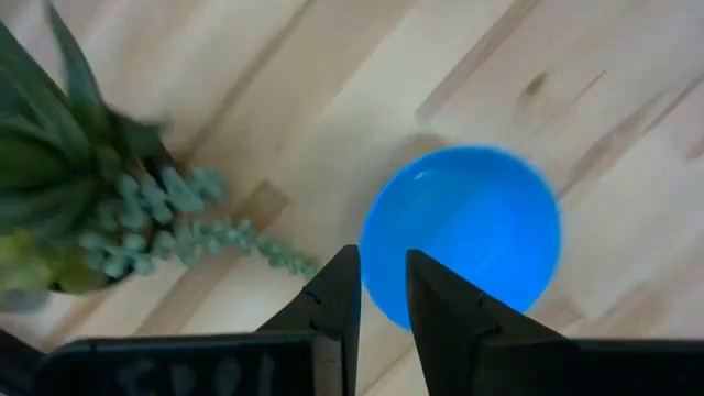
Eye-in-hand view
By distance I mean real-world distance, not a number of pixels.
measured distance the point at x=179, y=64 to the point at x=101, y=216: 4.7 inches
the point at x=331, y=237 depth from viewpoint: 10.4 inches
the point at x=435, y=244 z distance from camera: 10.2 inches
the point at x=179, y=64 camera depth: 9.2 inches
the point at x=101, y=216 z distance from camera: 6.4 inches
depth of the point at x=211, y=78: 9.3 inches
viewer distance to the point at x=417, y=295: 3.5 inches
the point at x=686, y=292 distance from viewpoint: 11.5 inches
